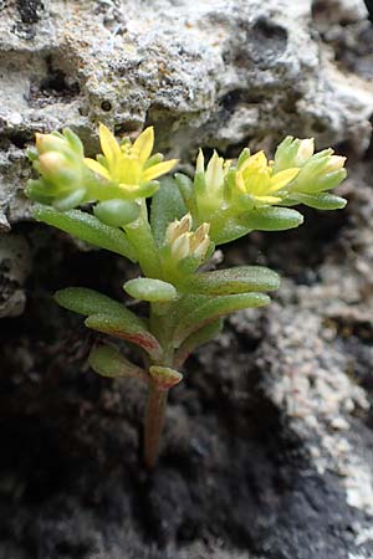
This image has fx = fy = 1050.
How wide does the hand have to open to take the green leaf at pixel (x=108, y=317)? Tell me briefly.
Looks like 3 mm.
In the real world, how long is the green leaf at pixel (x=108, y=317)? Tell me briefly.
Maybe 11 mm.
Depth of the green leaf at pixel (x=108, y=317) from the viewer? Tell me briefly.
Looks like 104 mm.
